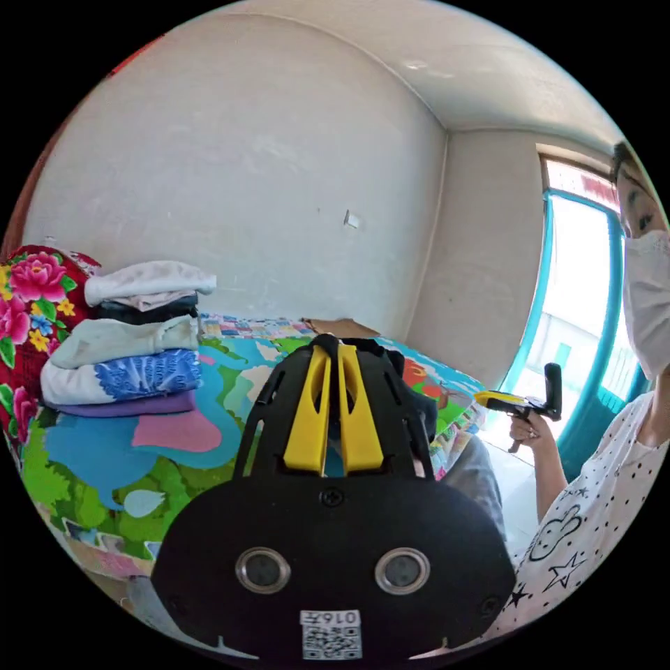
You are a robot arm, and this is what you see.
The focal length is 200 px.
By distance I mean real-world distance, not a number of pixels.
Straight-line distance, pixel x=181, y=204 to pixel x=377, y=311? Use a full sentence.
Pixel x=377, y=311 lies at a distance from pixel x=181, y=204 of about 1.58 m.

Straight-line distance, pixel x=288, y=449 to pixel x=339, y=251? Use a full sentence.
Pixel x=339, y=251 lies at a distance from pixel x=288, y=449 of about 1.35 m.

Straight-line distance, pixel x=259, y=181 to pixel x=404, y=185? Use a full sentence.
Pixel x=404, y=185 lies at a distance from pixel x=259, y=181 of about 1.24 m.

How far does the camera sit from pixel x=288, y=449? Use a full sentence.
The scene depth at pixel x=288, y=449 is 0.06 m.

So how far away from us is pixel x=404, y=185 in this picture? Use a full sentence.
In this image, the depth of pixel x=404, y=185 is roughly 1.33 m.

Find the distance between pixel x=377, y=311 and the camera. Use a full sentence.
The z-distance from the camera to pixel x=377, y=311 is 1.70 m.

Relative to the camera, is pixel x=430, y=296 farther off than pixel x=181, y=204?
yes

